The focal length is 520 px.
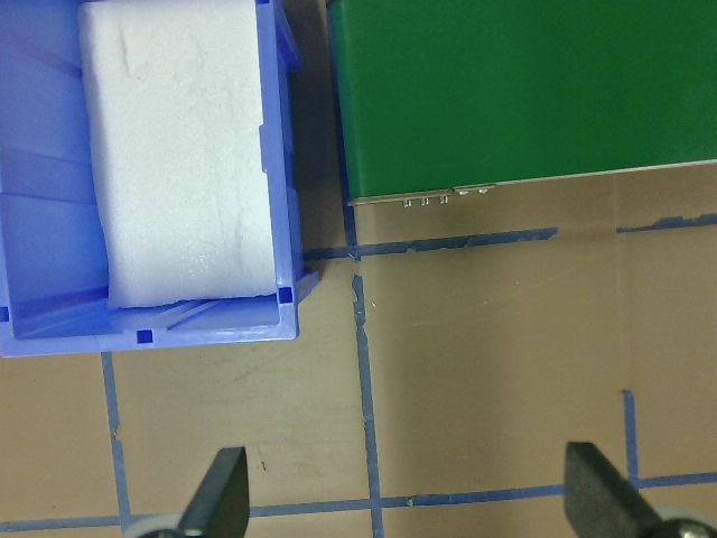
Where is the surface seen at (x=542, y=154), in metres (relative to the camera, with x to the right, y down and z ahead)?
(0.137, -0.089, 0.394)

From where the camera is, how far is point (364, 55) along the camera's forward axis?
1.286 feet

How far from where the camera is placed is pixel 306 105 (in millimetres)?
466

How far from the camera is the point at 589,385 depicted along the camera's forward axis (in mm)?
478

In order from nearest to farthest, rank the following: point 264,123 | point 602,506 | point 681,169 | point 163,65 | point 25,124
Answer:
1. point 602,506
2. point 264,123
3. point 25,124
4. point 163,65
5. point 681,169

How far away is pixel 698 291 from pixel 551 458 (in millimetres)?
202

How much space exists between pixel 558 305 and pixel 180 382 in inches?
14.02

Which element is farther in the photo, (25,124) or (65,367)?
(65,367)

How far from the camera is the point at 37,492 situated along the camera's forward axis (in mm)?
498

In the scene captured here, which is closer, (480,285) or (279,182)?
(279,182)

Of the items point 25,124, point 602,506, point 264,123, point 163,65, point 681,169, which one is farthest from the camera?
point 681,169

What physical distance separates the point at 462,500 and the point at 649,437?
7.19 inches

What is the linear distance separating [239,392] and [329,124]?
26.0 cm

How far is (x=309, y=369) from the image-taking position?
0.483m

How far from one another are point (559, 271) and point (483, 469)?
19.6 cm

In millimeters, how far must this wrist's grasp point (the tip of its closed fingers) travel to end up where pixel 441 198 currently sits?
280

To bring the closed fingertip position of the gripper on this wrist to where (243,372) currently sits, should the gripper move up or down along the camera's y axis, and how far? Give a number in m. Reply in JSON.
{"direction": "down", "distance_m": 0.037}

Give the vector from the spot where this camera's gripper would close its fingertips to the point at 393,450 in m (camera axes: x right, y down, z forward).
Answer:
(0.018, 0.110, 0.326)

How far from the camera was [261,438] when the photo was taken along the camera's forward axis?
1.603ft

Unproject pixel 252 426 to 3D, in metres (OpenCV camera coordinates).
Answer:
(-0.102, 0.146, 0.488)

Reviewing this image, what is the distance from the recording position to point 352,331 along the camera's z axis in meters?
0.479

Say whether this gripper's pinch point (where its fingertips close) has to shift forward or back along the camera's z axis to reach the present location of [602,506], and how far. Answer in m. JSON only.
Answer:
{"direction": "back", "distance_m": 0.039}

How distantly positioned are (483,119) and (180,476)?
419 millimetres

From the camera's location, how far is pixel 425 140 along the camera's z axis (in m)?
0.395

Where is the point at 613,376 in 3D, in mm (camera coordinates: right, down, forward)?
(231, 96, 477)

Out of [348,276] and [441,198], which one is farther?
[348,276]

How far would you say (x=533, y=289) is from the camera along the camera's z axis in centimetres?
47.3
